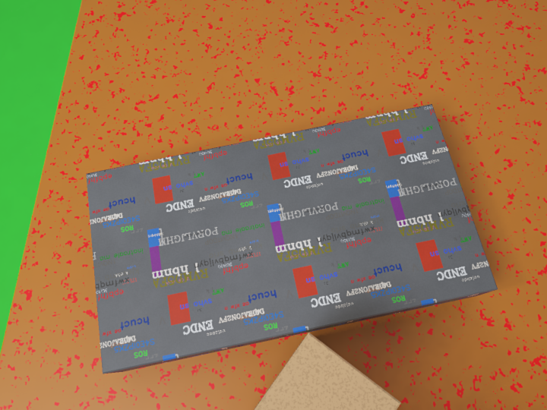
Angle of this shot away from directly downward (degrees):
18°
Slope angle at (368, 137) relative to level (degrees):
0°
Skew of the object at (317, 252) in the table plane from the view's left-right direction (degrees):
12°
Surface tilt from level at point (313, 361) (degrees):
0°
